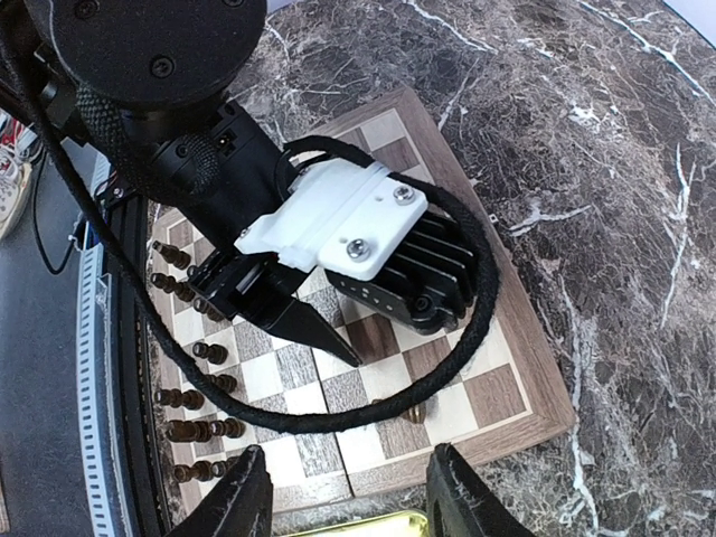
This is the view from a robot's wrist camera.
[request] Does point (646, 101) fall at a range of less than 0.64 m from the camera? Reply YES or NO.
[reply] YES
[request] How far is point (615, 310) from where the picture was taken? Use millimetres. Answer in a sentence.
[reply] In this image, the depth of point (615, 310) is roughly 222 mm.
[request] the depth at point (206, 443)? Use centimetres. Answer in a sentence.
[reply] The z-distance from the camera to point (206, 443) is 25.7 cm.
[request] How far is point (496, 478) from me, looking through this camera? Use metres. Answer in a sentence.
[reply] From where the picture was taken, point (496, 478) is about 0.213 m away.
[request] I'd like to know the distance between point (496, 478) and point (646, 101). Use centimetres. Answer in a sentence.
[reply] As the crow flies, point (496, 478) to point (646, 101) is 35.1 cm.
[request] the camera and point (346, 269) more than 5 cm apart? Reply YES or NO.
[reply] YES
